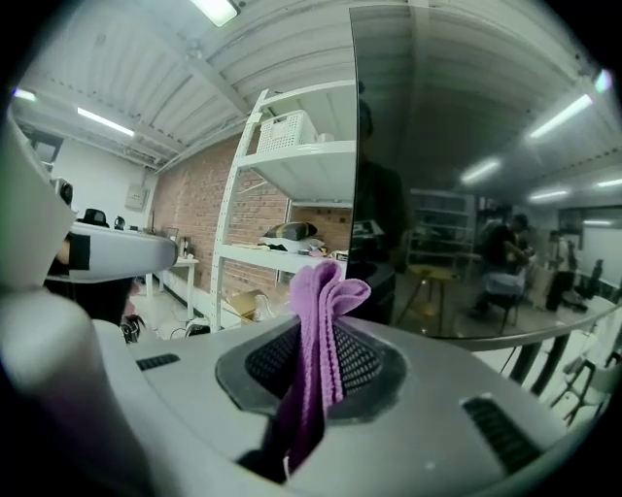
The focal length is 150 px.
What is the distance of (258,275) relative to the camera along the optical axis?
4.181 ft

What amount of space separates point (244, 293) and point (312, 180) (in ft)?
2.251

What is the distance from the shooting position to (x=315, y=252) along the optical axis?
731 millimetres

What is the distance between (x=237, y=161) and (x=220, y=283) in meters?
0.594

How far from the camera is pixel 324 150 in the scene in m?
0.464

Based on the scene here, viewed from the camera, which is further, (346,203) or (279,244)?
(346,203)

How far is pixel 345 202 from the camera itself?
1017 millimetres

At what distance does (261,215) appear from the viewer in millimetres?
1356

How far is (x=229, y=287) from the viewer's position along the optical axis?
1384 mm

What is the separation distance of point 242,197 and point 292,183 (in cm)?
92.2

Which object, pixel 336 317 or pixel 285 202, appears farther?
pixel 285 202

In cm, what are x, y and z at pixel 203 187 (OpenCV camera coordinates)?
(-164.6, -87.1, 178.0)

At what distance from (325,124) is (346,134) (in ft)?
0.533

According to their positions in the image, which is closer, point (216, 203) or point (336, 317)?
point (336, 317)

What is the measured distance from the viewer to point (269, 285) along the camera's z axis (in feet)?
4.027

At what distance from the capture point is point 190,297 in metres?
1.571

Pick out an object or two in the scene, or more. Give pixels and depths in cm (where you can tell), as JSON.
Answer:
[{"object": "purple cloth", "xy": [326, 290], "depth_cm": 10.4}, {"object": "dark TV screen", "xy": [438, 193]}]

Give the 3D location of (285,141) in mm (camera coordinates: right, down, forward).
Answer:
(-127, -453, 544)
